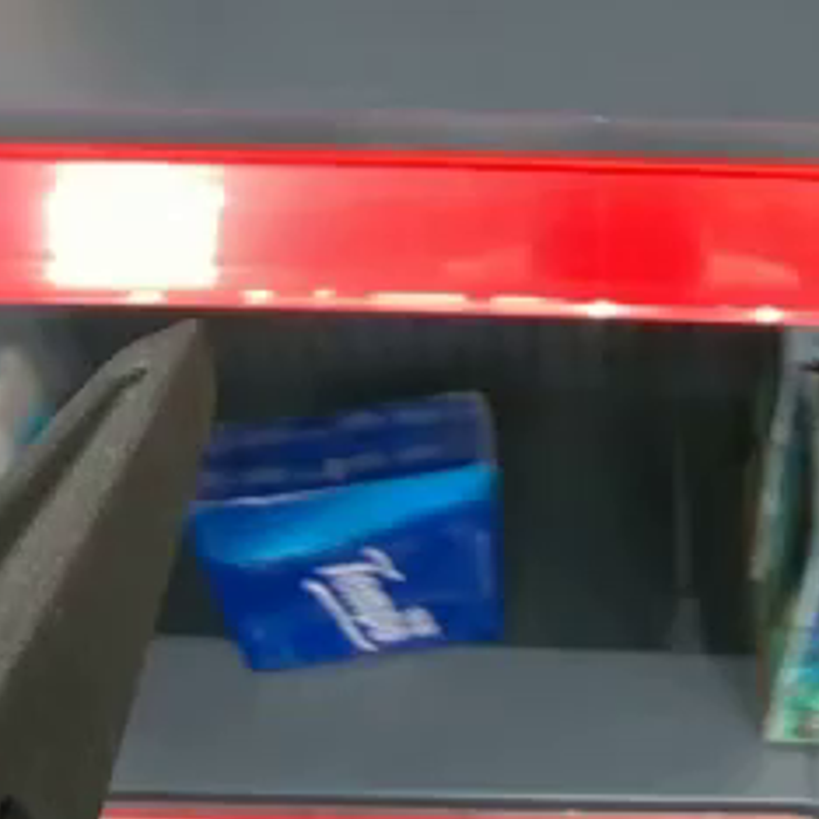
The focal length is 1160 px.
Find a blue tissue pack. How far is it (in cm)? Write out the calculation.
Location: (344, 505)
Opposite edges: (197, 556), (495, 513)
Apparent size = sqrt((495 - 197)^2 + (556 - 513)^2) = 301 px
Actual size: about 14.5 cm
Depth = focal length * actual size / apparent size = 1160 * 14.5 / 301 = 55.9 cm
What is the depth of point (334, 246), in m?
0.273
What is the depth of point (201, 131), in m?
0.276
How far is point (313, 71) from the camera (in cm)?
29.2
